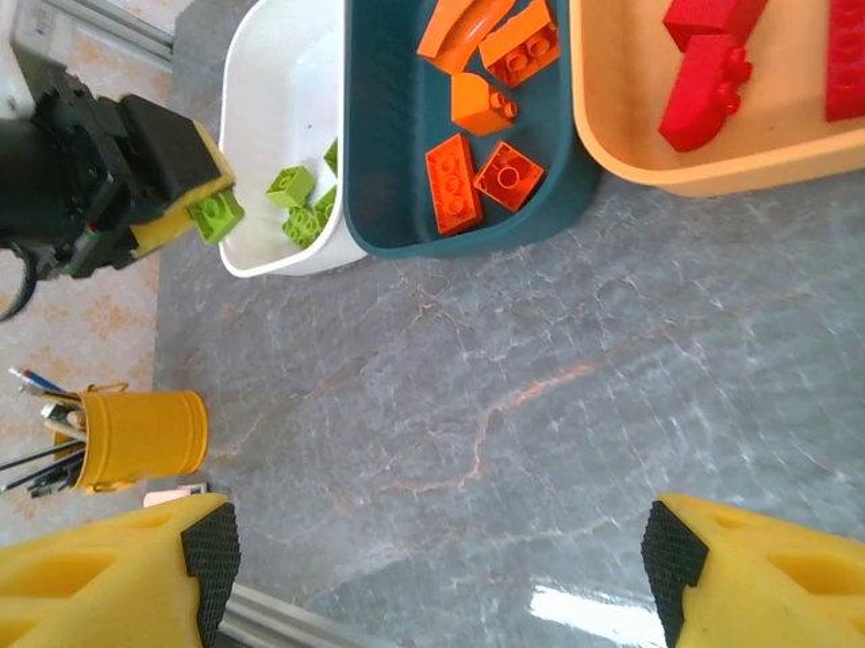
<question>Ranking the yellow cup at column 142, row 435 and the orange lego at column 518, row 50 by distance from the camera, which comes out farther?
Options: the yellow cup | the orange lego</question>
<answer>the yellow cup</answer>
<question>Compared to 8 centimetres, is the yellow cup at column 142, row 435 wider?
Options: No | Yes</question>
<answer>Yes</answer>
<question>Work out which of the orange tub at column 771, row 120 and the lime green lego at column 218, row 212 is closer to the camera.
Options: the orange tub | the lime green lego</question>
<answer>the orange tub</answer>
